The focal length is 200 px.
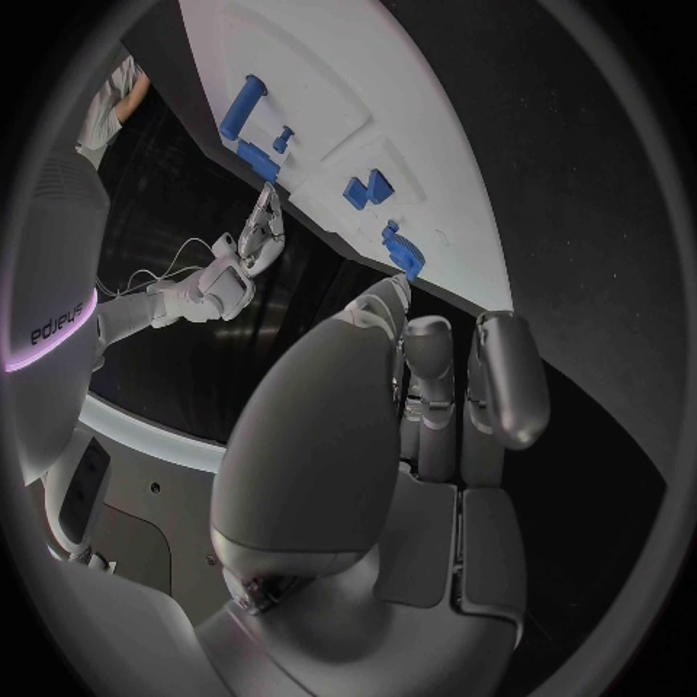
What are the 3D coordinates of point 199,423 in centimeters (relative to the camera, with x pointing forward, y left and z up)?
(100.9, 96.8, -37.3)

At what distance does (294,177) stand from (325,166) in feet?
0.37

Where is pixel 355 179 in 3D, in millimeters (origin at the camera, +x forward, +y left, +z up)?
(162, -3, 130)

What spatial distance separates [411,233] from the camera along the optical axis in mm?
212

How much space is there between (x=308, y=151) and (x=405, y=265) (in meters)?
0.17

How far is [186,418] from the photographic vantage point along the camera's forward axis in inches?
37.11

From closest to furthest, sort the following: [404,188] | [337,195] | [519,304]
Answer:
[404,188], [519,304], [337,195]

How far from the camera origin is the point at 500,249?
12.7 centimetres

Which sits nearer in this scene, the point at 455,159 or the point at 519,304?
the point at 455,159

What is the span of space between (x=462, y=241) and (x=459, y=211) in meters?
0.04

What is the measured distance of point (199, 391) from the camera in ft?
3.03

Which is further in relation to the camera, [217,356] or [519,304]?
[217,356]

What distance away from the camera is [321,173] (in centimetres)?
19.9

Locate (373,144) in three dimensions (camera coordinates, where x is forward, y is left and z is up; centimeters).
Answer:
(11.4, -1.6, 12.1)

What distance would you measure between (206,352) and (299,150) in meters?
0.99

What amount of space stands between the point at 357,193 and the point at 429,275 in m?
0.18

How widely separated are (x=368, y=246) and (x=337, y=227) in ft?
0.23

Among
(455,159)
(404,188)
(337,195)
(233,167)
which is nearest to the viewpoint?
(455,159)

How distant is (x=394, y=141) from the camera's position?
104 mm

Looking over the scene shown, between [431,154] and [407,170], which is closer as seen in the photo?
[431,154]

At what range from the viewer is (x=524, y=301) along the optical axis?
6.13 inches

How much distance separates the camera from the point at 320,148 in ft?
0.48

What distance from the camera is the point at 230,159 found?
1.157 feet
